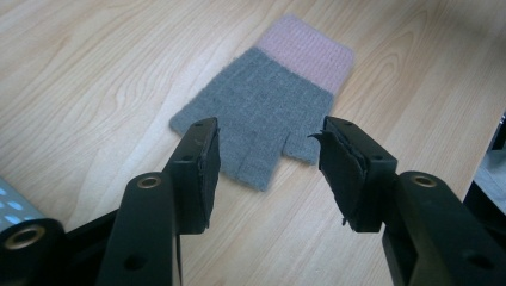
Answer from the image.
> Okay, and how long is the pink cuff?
around 0.085 m
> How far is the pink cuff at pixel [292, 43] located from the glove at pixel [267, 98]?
around 0.067 m
